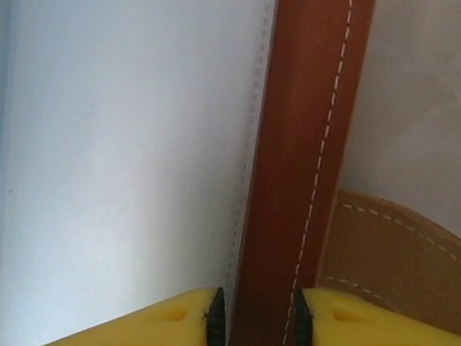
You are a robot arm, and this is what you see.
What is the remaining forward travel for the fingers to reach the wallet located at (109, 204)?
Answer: 0.013 m ahead.
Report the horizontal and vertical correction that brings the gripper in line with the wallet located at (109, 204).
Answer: Shift 0.030 m left and 0.015 m up.
